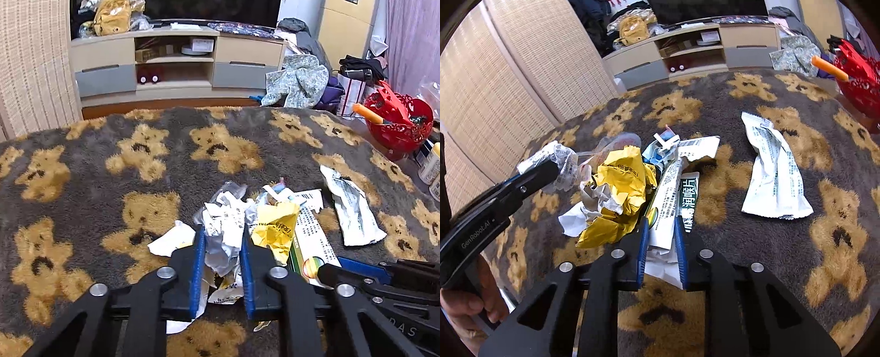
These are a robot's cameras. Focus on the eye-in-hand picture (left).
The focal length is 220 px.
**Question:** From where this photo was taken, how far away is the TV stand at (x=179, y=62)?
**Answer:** 136.0 centimeters

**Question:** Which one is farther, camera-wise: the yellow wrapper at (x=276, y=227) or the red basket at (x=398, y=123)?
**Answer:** the red basket

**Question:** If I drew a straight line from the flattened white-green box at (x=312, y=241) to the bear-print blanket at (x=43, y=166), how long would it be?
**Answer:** 38.6 centimeters

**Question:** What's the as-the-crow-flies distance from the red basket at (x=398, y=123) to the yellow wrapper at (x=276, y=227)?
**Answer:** 44.7 centimeters

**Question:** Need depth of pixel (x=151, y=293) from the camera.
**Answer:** 6.6 centimeters

